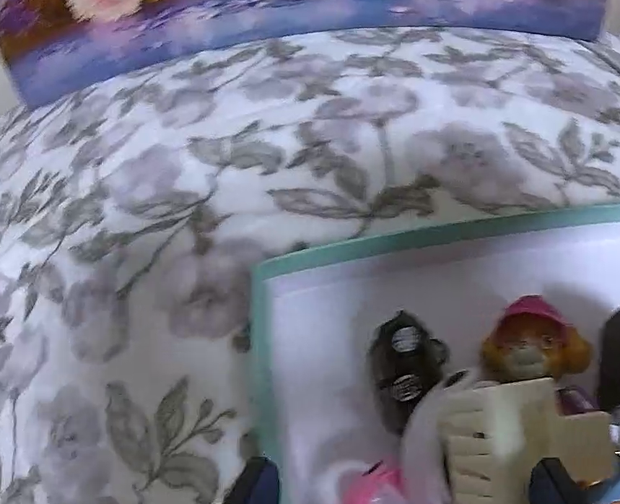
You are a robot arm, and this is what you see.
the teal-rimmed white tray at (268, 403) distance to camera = 174 mm
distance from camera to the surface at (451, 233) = 202 mm
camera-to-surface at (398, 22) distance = 348 mm
